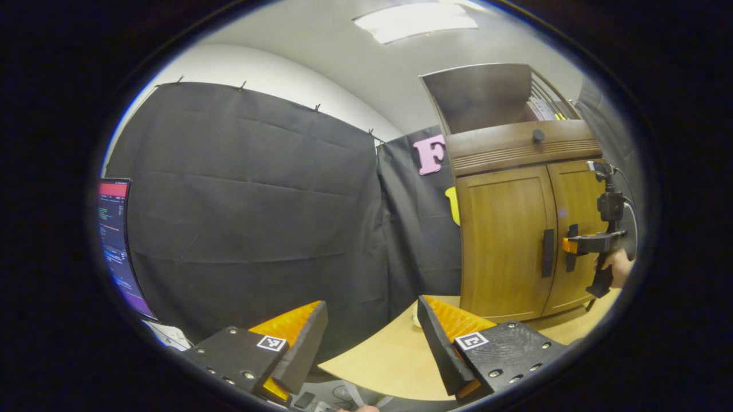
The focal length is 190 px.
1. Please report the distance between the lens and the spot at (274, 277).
The range from the camera to the spot at (274, 277) is 0.88 m.
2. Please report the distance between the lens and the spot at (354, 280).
The range from the camera to the spot at (354, 280) is 1.23 m.
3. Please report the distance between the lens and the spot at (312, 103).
The range from the camera to the spot at (312, 103) is 1.43 m.
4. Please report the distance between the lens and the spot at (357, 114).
The range from the camera to the spot at (357, 114) is 1.86 m.
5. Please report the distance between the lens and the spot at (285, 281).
The range from the camera to the spot at (285, 281) is 0.92 m.
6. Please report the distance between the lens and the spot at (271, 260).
The range from the camera to the spot at (271, 260) is 0.90 m.
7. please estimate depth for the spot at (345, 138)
In camera coordinates, the spot at (345, 138) has a depth of 1.54 m.
